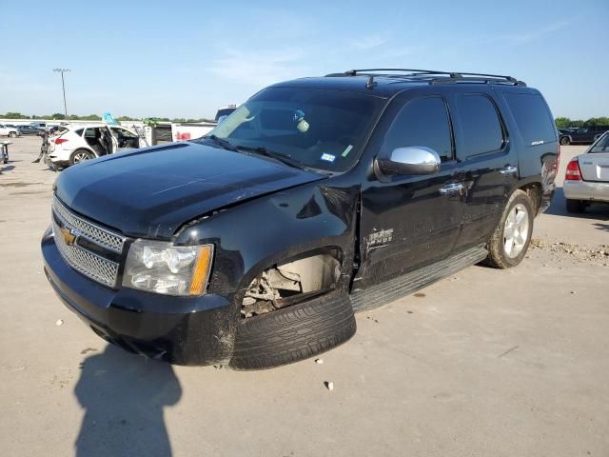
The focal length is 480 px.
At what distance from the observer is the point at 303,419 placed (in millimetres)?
2625

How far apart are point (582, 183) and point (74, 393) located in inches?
333

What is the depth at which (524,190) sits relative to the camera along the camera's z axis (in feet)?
17.7

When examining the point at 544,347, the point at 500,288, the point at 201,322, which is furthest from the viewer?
the point at 500,288

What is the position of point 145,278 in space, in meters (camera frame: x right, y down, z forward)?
(-0.80, 0.25, 2.41)

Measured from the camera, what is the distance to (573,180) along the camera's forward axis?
27.9 ft

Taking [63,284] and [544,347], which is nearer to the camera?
[63,284]

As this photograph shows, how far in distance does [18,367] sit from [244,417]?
1550mm

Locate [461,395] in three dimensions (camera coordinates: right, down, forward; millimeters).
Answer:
(946, 1003, 2891)

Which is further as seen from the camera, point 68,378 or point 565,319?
point 565,319

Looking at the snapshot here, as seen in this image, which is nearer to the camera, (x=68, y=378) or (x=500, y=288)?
(x=68, y=378)

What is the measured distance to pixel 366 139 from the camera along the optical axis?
330cm

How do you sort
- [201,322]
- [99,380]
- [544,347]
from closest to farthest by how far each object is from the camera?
1. [201,322]
2. [99,380]
3. [544,347]

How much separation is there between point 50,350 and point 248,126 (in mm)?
2221

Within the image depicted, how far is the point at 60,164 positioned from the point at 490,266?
540 inches

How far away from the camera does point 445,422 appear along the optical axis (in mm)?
2633

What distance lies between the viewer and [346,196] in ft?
10.0

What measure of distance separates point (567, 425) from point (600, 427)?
0.17m

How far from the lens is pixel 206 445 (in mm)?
2398

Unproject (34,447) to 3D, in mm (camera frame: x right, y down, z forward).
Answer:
(-1318, 1067, 2350)

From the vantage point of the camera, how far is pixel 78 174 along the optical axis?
3195mm

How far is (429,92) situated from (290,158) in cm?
138

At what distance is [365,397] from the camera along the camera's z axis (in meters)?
2.84
